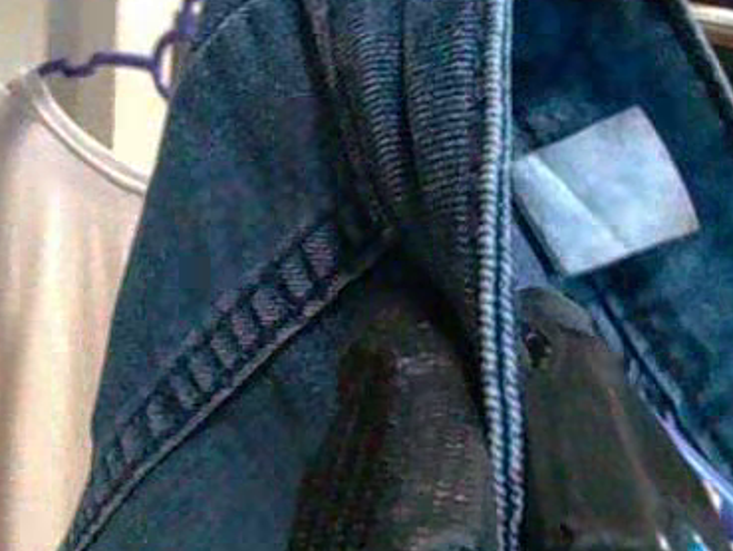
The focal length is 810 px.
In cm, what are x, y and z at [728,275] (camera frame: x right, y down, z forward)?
(6.4, 0.0, 13.9)

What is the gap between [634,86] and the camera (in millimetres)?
129

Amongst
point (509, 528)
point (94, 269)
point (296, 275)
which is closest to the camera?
point (509, 528)

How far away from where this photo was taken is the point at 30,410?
582mm

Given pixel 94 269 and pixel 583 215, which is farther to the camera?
pixel 94 269

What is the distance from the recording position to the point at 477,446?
6.5 cm

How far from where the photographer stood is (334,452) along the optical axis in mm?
67

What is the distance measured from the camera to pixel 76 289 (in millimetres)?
538

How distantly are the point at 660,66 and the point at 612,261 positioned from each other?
0.033m

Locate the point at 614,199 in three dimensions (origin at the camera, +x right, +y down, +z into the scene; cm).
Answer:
(4.2, -1.3, 13.6)

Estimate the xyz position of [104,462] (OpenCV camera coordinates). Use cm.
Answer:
(-4.2, 3.0, 13.2)

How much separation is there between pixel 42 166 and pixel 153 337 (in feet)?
1.473

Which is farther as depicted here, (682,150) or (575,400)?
(682,150)

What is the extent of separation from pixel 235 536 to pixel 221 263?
0.039 m

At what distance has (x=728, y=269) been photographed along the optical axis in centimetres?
13.9

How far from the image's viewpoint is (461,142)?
0.074 meters

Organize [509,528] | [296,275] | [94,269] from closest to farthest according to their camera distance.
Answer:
1. [509,528]
2. [296,275]
3. [94,269]

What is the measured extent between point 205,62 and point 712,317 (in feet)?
0.316

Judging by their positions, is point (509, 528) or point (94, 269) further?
point (94, 269)

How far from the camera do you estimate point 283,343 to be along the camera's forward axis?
0.113m

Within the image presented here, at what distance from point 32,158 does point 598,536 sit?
0.541m

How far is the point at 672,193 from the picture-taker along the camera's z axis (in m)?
0.135

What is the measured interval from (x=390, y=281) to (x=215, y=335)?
33mm
